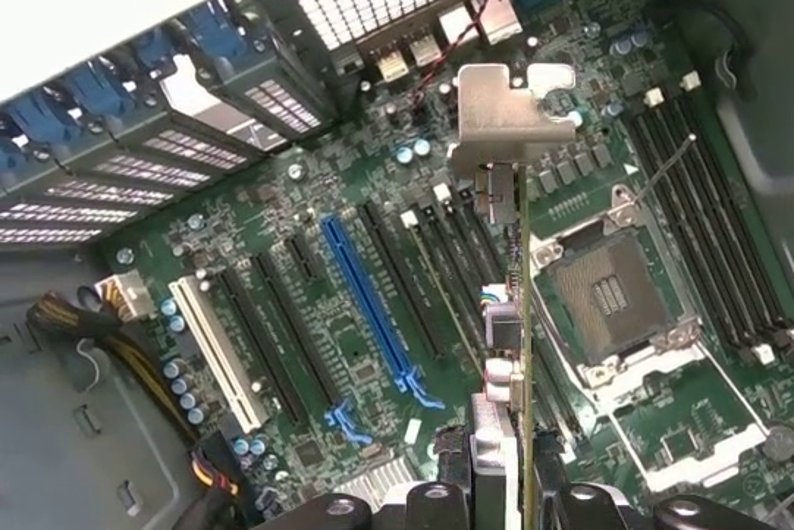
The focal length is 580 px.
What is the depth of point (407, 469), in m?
0.306
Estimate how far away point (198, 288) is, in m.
0.295
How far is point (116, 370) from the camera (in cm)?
28.0
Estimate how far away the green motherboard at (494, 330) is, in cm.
30.8
